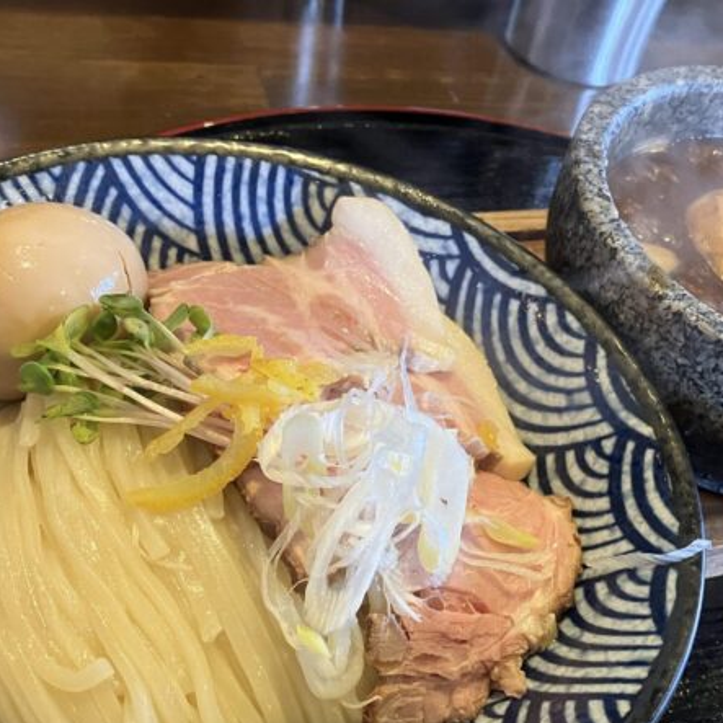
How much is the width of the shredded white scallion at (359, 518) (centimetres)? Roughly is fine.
5 centimetres
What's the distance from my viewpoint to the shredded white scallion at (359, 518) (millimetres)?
294 millimetres
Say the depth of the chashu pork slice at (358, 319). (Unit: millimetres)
339 millimetres
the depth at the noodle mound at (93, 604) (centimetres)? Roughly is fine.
29 centimetres
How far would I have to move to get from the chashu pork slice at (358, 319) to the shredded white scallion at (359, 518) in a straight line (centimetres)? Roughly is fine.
7 centimetres
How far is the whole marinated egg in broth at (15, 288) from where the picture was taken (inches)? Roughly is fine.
12 inches
